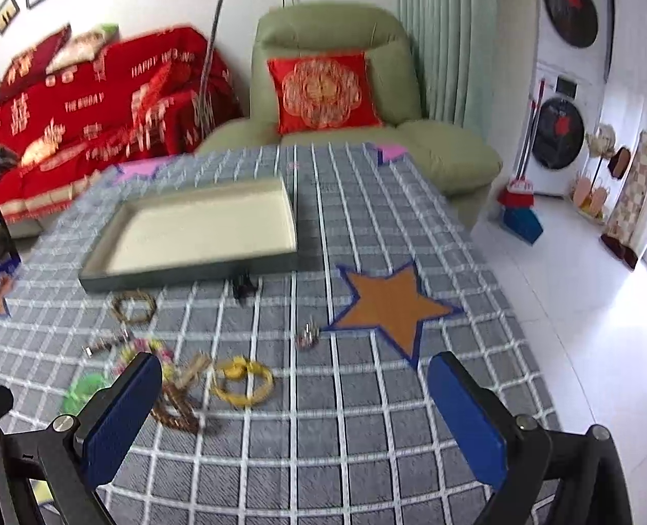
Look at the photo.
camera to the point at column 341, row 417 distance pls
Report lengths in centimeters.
23.8 cm

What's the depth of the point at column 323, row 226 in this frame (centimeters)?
44.6 cm

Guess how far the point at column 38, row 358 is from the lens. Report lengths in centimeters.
24.6 cm

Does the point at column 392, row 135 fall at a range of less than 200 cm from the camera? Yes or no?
yes

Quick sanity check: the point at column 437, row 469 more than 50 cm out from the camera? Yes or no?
no

